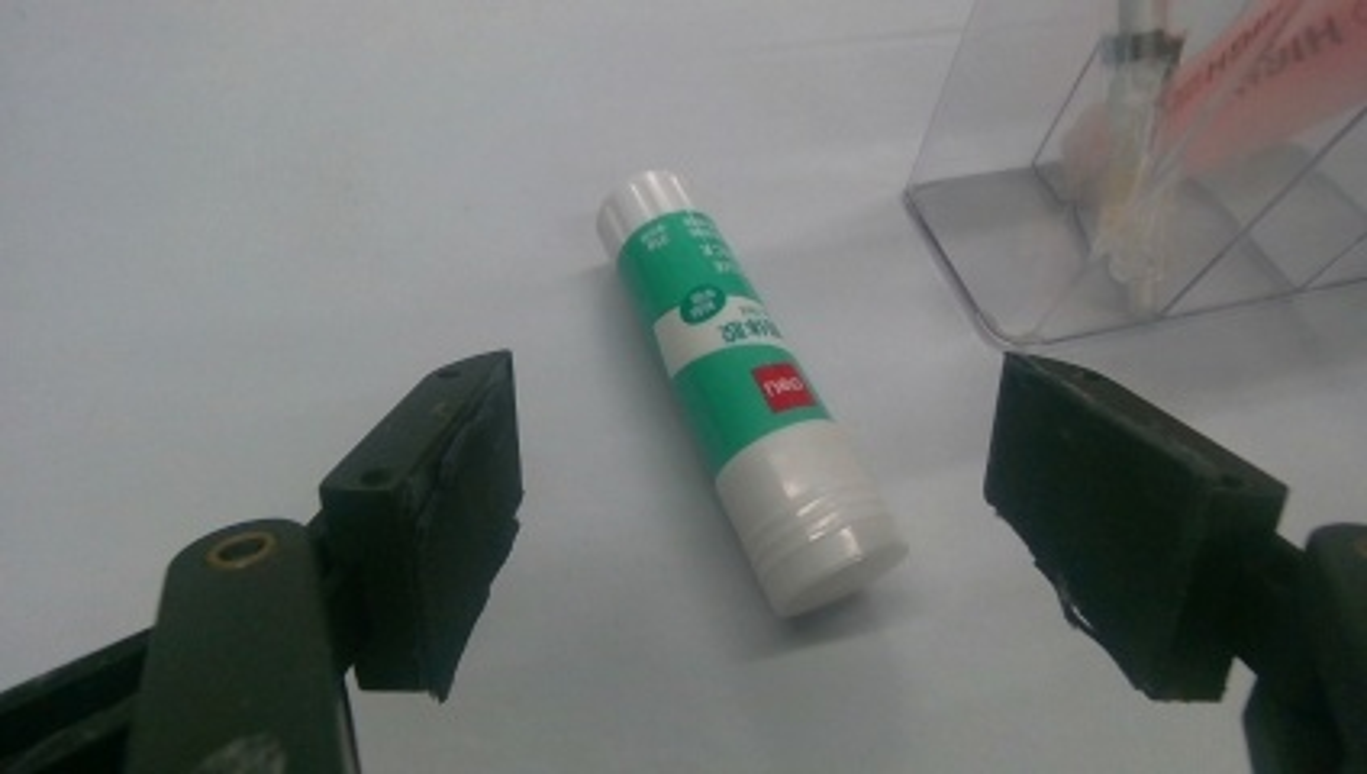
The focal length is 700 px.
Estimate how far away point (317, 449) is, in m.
0.144
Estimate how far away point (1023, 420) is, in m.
0.090
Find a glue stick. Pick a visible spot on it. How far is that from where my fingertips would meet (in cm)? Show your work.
Where the fingertips would meet: at (746, 399), depth ≈ 11.2 cm
Glue stick: at (804, 507), depth ≈ 11.7 cm
Ahead = object depth - fingertip depth = 11.7 - 11.2 = 0.5 cm
Right of the fingertips ≈ 1.0 cm
Down from the fingertips ≈ 1.8 cm
Total distance = √(ahead² + right² + down²) = √(0.5² + 1.0² + 1.8²) = 2.1 cm
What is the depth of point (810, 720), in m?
0.120
